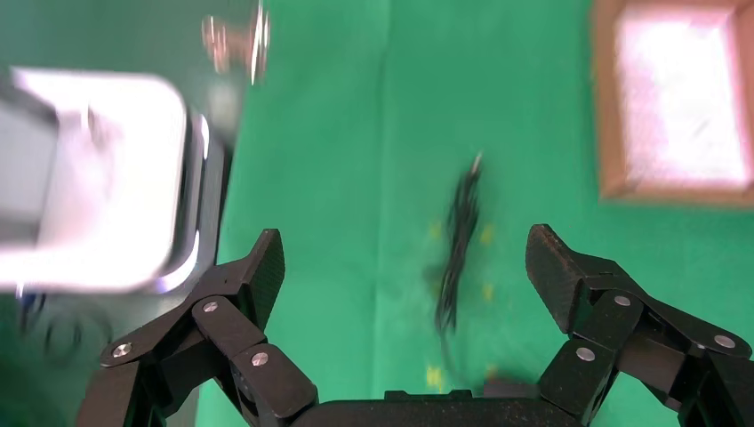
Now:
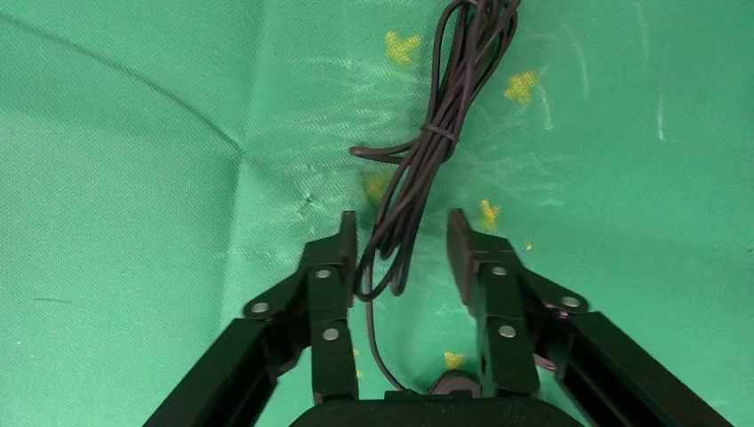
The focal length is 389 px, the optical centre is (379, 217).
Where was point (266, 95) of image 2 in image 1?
[386, 253]
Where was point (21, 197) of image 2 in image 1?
[290, 312]
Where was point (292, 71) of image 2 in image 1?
[395, 242]
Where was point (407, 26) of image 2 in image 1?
[437, 216]
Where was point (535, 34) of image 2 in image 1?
[489, 209]
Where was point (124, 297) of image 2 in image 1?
[332, 355]
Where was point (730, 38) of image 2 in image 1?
[572, 195]
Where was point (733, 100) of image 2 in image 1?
[585, 218]
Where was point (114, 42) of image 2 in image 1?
[327, 243]
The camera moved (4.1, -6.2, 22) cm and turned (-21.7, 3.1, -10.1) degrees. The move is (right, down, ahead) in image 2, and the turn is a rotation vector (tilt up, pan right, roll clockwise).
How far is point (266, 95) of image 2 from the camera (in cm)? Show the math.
Match in image 1: (386, 253)
Lens distortion: small
Corrected for the turn = (386, 253) rotated by (21.7, -3.1, 10.1) degrees = (371, 102)
Disparity in x = 371 - 266 = 105 px
Pixels from centre = 371 - 379 = -8 px
Depth = (focal length · move right - pixels from centre · move ahead) / disparity = (389 · 4.1 - (-8) · 22) / 105 = (1594.9 - (-176)) / 105 = 1770.9 / 105 = 16.9 cm
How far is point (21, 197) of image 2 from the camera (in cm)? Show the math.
Match in image 1: (290, 312)
Lens distortion: small
Corrected for the turn = (290, 312) rotated by (21.7, -3.1, 10.1) degrees = (266, 144)
Disparity in x = 266 - 21 = 245 px
Pixels from centre = 266 - 379 = -113 px
Depth = (focal length · move right - pixels from centre · move ahead) / disparity = (389 · 4.1 - (-113) · 22) / 245 = (1594.9 - (-2486)) / 245 = 4080.9 / 245 = 16.7 cm
